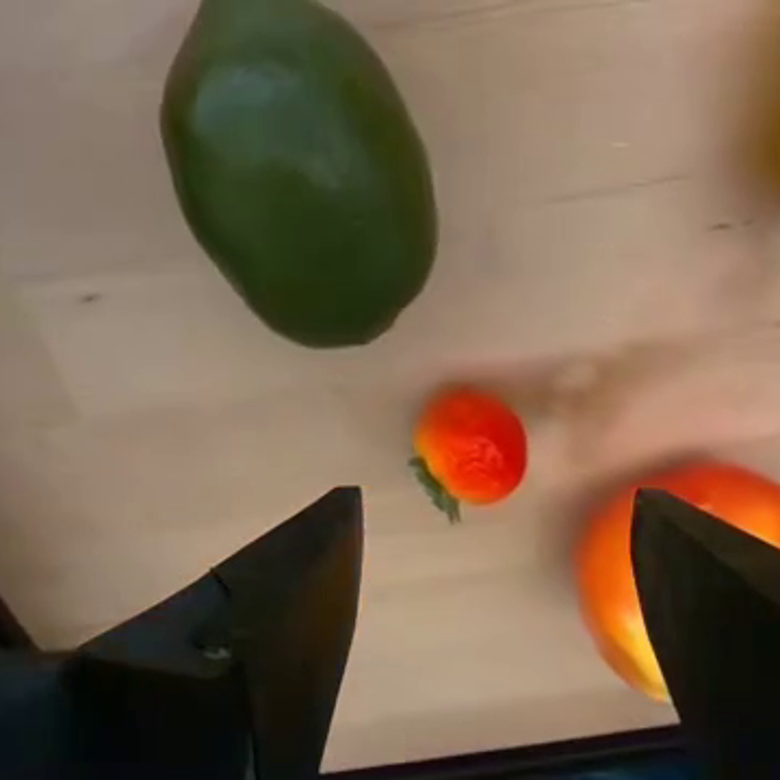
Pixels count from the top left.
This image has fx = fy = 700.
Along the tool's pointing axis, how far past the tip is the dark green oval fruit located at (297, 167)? For the fingertips to be even with the dark green oval fruit located at (297, 167), the arm must advance 1.4 inches.
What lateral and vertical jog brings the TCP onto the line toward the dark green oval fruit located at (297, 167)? In its own frame, the gripper should go toward the dark green oval fruit located at (297, 167) by 1.2 inches left and 2.0 inches up.
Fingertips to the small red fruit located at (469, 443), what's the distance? The gap between the jaw tips and the small red fruit located at (469, 443) is about 3.5 inches.
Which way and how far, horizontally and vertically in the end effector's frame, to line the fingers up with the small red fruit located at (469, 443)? To center the small red fruit located at (469, 443) on the tool axis, the gripper moves 0.2 inches right and 1.0 inches down.
